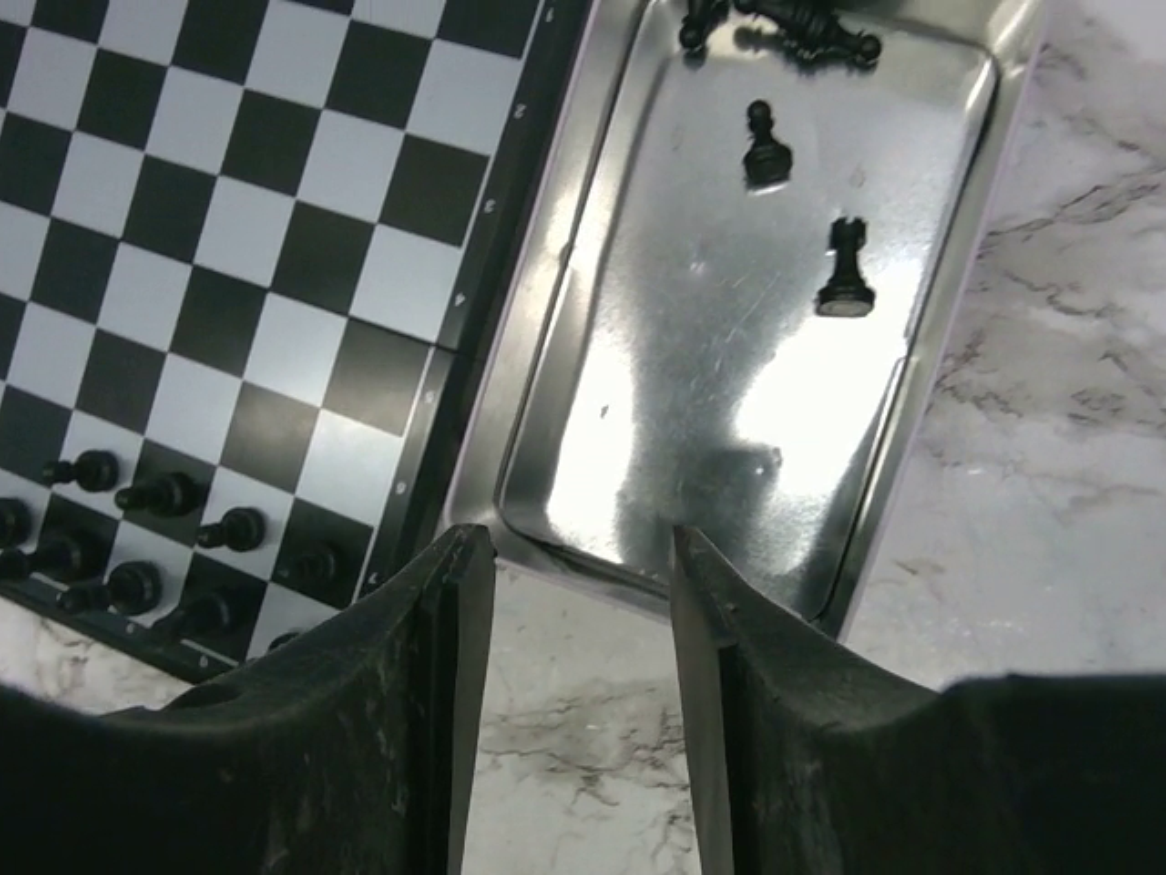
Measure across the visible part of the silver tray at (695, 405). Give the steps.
Real size: about 17.8 cm
Opposite edges: (637, 603), (802, 70)
Apparent size = sqrt((802 - 637)^2 + (603 - 70)^2) = 558 px
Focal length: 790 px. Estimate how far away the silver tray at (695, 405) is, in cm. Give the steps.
Depth = focal length * real size / apparent size = 790 * 17.8 / 558 = 25.2 cm
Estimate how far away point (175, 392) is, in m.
0.278
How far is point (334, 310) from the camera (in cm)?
26.6
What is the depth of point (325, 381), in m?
0.267
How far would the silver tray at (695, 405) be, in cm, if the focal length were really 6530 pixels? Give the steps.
Depth = focal length * real size / apparent size = 6530 * 17.8 / 558 = 208.3 cm
